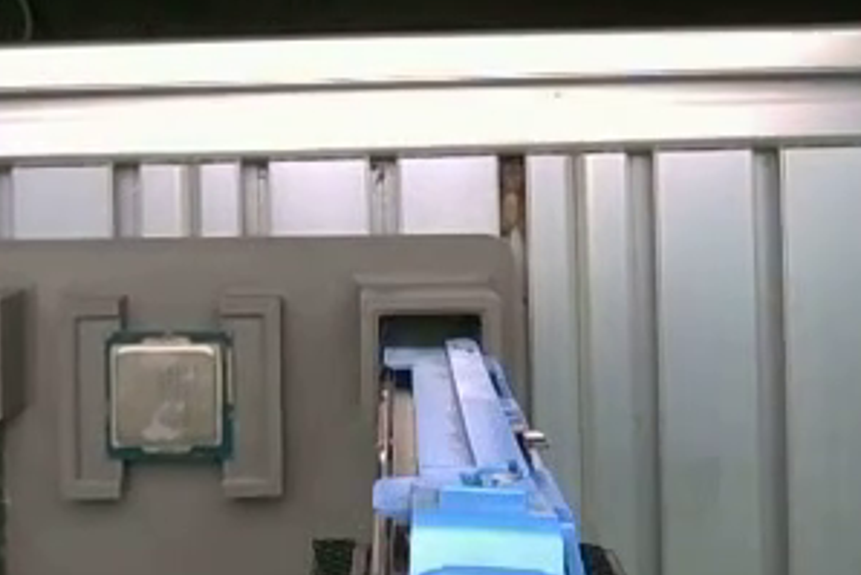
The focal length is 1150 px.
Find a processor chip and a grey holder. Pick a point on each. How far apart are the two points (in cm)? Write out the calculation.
Processor chip: at (166, 394), depth ~ 33.3 cm
Grey holder: at (310, 284), depth ~ 34.7 cm
Difference across the image ~ 5.1 cm
Depth difference = 34.7 - 33.3 = 1.4 cm
Total distance = sqrt(difference across the image**2 + depth difference**2) = sqrt(5.1**2 + 1.4**2) = 5.3 cm
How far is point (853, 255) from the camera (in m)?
0.36
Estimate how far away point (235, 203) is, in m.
0.35
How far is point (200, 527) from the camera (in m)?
0.34
